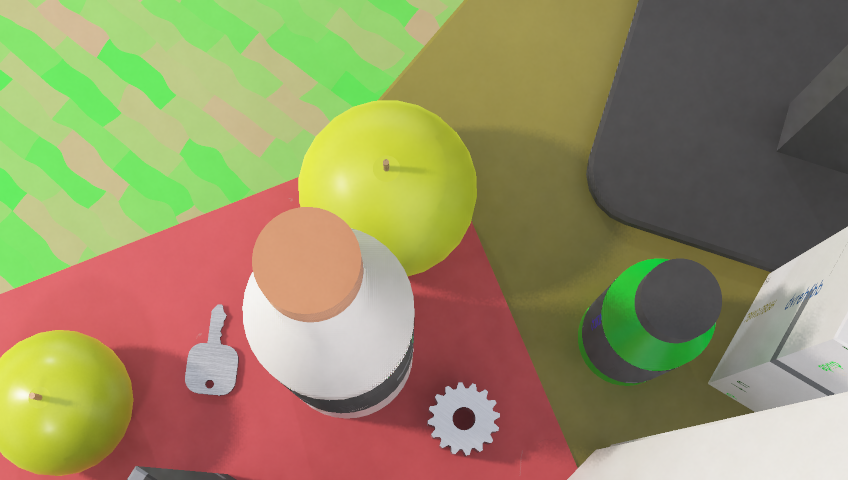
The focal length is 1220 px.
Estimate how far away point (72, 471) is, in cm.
51.6
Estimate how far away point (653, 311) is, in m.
0.447
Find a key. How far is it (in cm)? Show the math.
Location: (212, 361)
Endpoints: (208, 394), (220, 305)
Size in pixels = sqrt((220 - 208)^2 + (394 - 305)^2) = 90 px
Actual size ≈ 4.1 cm
Distance from the camera = focal length * actual size / size in pixels = 1220 * 4.1 / 90 = 55.6 cm
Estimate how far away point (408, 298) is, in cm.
42.2
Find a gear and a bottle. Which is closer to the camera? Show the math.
Gear: at (468, 404), depth ≈ 53.9 cm
Bottle: at (329, 313), depth ≈ 34.0 cm
Depths: 34.0 < 53.9
Closer to the camera: bottle
